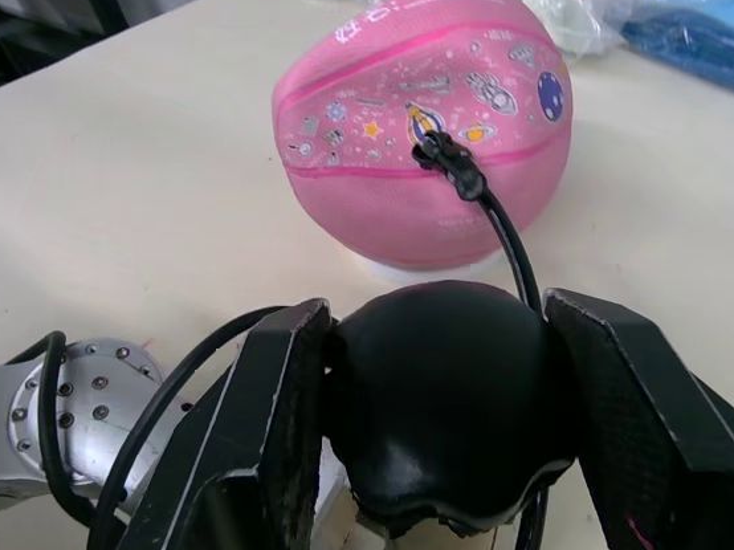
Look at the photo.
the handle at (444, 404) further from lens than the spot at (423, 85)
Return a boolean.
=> false
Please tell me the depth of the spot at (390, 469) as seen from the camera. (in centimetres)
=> 7.2 centimetres
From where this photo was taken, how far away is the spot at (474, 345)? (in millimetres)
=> 82 millimetres
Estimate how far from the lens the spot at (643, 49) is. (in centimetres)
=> 48.2 centimetres
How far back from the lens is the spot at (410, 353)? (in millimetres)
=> 82 millimetres
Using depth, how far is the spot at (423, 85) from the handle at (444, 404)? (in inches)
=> 8.2 inches
